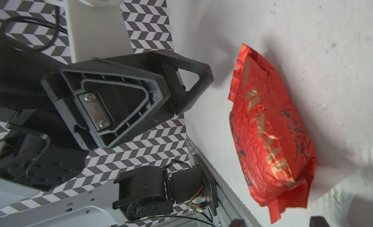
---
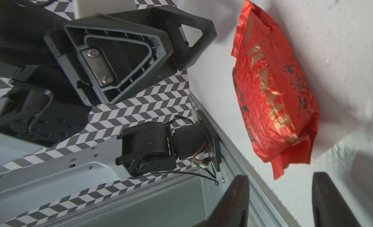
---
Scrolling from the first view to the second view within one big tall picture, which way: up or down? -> down
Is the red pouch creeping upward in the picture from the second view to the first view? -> no
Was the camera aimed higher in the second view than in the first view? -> no
